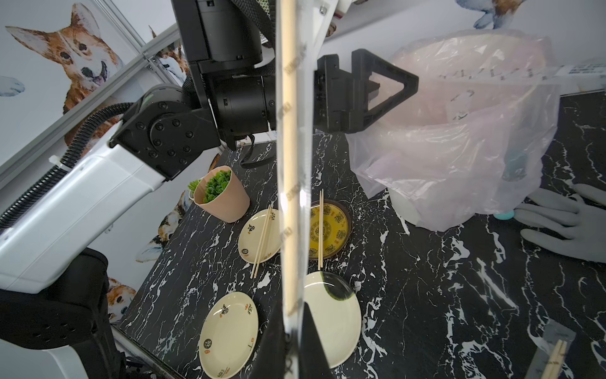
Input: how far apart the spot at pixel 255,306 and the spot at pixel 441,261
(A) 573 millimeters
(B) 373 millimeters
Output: B
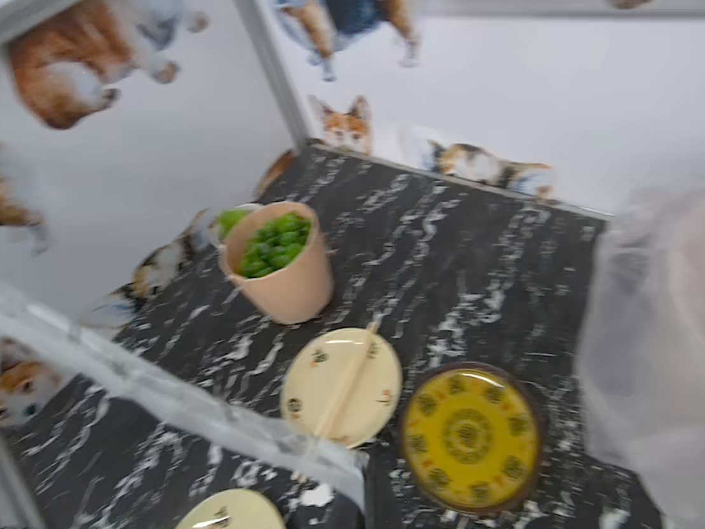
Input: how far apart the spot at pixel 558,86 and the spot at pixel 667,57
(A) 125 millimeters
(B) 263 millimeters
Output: A
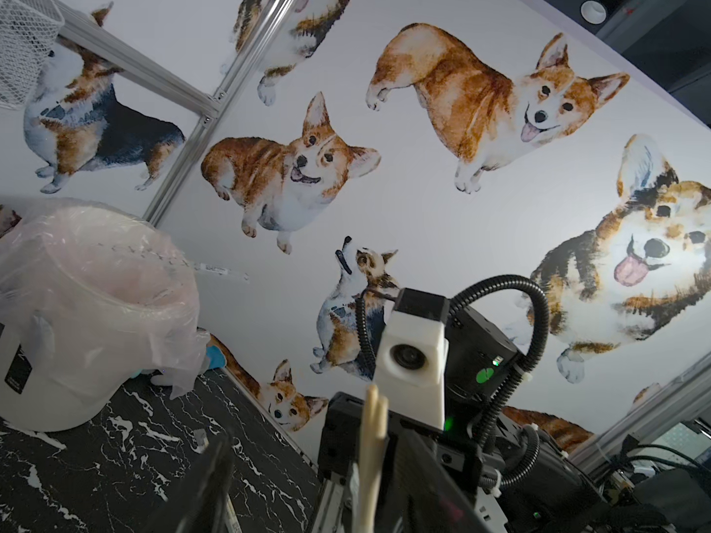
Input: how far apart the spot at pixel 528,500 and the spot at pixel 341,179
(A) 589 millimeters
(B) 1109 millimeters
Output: A
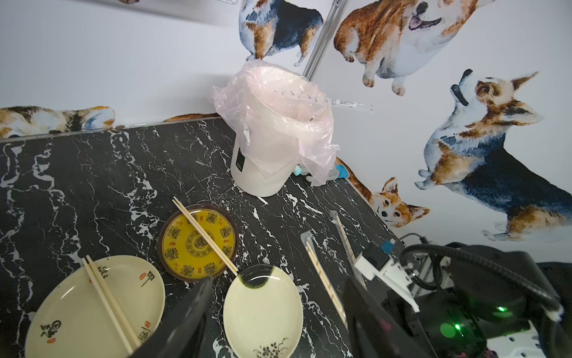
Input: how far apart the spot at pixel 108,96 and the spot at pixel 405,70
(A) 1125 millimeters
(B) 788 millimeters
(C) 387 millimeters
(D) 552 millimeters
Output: B
